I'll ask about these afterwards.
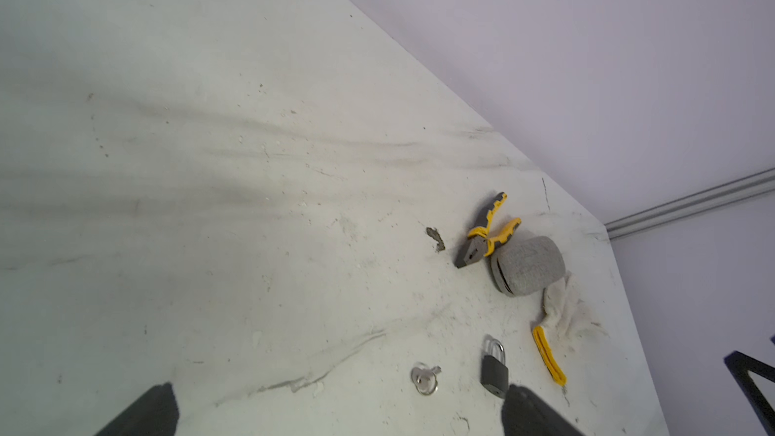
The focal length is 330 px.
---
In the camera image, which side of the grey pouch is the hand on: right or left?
left
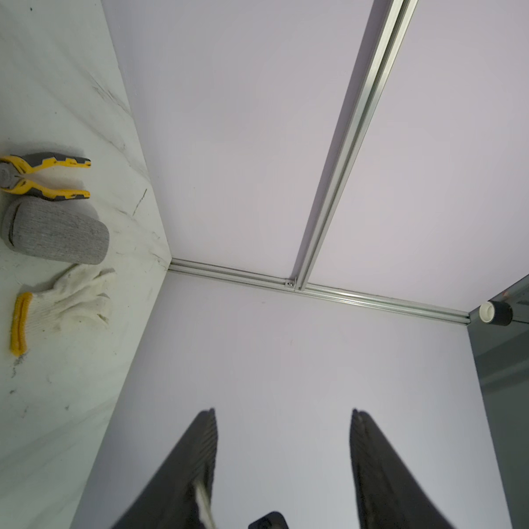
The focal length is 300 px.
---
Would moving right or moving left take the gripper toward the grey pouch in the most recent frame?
left
